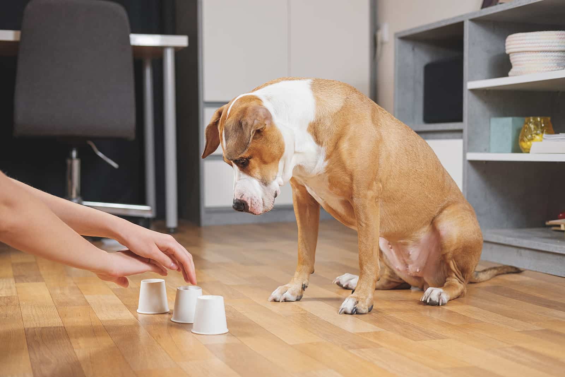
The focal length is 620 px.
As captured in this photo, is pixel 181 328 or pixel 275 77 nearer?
pixel 181 328

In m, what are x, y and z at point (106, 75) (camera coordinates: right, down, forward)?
(-0.89, -0.57, 3.16)

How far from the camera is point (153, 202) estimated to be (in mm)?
3891

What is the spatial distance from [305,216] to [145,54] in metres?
2.21

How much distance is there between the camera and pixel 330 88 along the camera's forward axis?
1.78m

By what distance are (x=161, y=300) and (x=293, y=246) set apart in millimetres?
1417

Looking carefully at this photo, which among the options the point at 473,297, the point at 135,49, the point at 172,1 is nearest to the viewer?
the point at 473,297

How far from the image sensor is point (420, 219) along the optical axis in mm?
1926

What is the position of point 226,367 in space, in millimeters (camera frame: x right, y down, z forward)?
(-109, 346, 1206)

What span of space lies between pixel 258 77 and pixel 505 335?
2867mm

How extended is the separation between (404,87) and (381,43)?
1.15 metres

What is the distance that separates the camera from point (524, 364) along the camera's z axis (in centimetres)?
125

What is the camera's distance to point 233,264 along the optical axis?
2.51 m

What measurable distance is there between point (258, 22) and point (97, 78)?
1.28m

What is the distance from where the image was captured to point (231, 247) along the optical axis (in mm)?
3016

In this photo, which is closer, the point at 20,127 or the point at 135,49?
the point at 20,127

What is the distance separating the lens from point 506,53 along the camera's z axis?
2668 mm

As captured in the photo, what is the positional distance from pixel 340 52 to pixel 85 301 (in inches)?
113

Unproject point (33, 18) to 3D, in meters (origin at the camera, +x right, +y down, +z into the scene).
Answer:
(-1.20, -0.82, 3.02)

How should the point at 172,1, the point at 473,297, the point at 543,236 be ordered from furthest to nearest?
the point at 172,1, the point at 543,236, the point at 473,297

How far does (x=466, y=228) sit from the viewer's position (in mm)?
1912

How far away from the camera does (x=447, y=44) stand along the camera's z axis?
3512mm

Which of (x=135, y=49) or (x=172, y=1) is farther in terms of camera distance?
(x=172, y=1)
